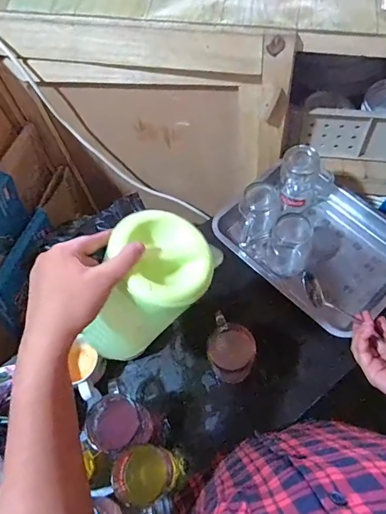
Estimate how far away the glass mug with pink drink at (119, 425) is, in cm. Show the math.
Opposite edges: (84, 425), (153, 425)
True span ≈ 10.5 cm
Span in the image = 153 - 84 = 69 px
Focal length ≈ 400 px
Depth = focal length × true span / span in the image = 400 × 10.5 / 69 = 60.9 cm
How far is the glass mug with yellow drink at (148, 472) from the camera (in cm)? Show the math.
Opposite edges: (111, 476), (184, 476)
True span ≈ 10.8 cm
Span in the image = 184 - 111 = 73 px
Depth = focal length × true span / span in the image = 400 × 10.8 / 73 = 59.2 cm
